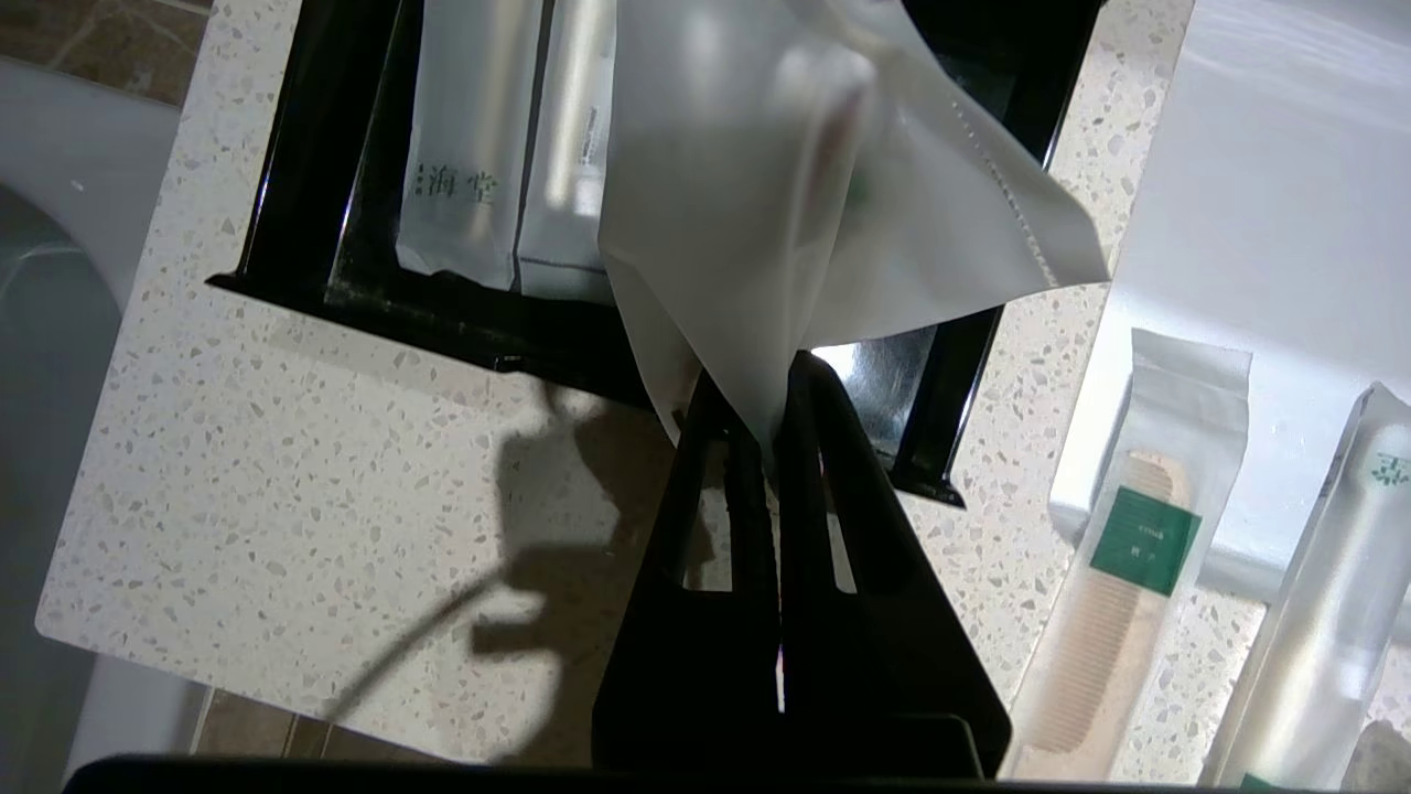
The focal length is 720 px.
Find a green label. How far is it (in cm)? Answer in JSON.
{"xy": [1145, 551], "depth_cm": 23.1}
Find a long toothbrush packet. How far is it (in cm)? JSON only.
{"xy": [1334, 619], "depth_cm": 22.3}
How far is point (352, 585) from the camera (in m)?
0.242
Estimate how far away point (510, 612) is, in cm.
24.0
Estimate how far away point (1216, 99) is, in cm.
35.4
